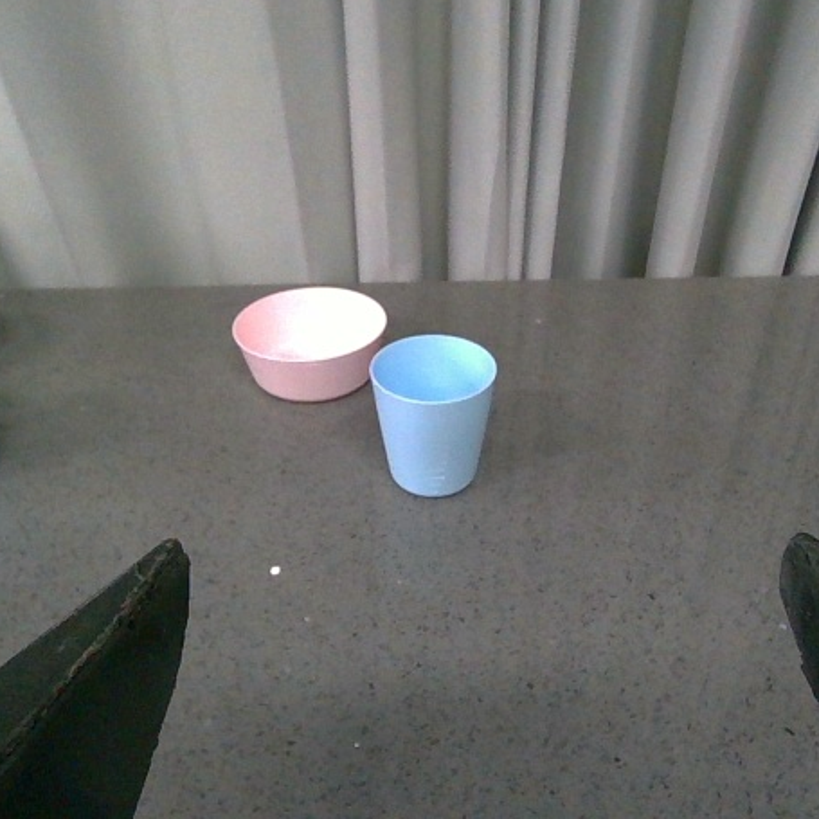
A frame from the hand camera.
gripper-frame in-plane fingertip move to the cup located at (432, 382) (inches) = left: 0.1, then down: 6.3
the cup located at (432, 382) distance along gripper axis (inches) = 13.3
